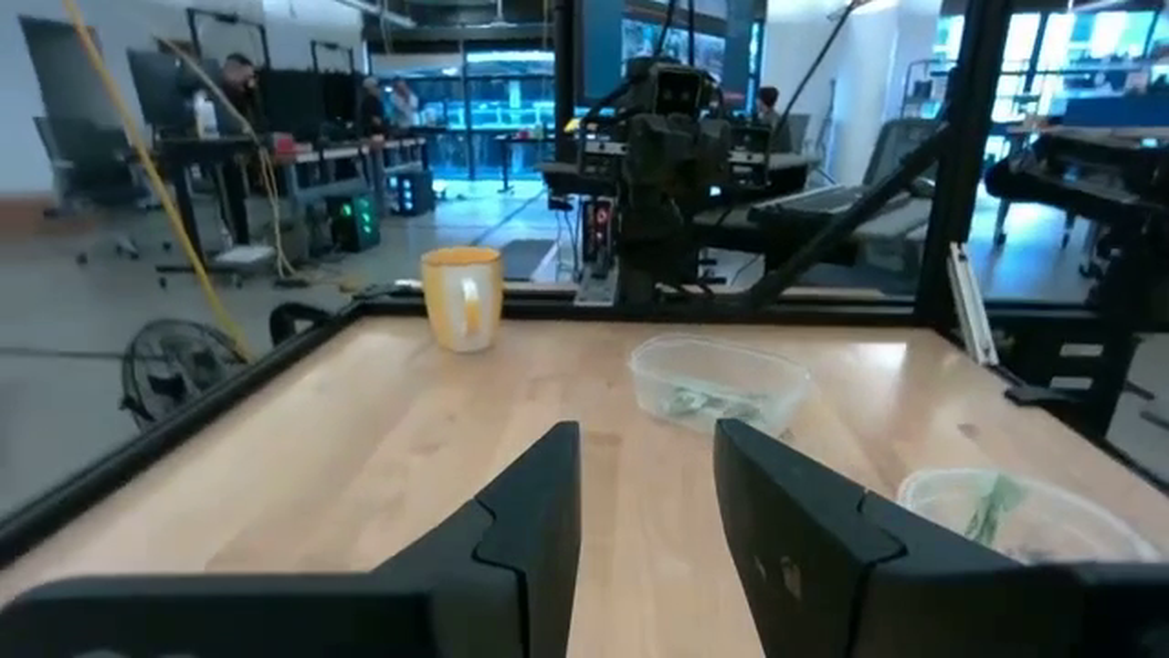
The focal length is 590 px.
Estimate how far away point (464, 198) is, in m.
5.58
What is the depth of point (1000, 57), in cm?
60.6
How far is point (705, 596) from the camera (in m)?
0.31
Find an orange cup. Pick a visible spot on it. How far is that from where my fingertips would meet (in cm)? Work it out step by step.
Where the fingertips would meet: pixel (643, 438), depth: about 11.0 cm
Orange cup: pixel (463, 298), depth: about 60.7 cm
Ahead = object depth - fingertip depth = 60.7 - 11.0 = 49.7 cm
Right of the fingertips: about -13.9 cm
Down from the fingertips: about -5.6 cm
Total distance = sqrt(ahead^2 + right^2 + down^2) = sqrt(49.7^2 + (-13.9)^2 + (-5.6)^2) = 51.9 cm
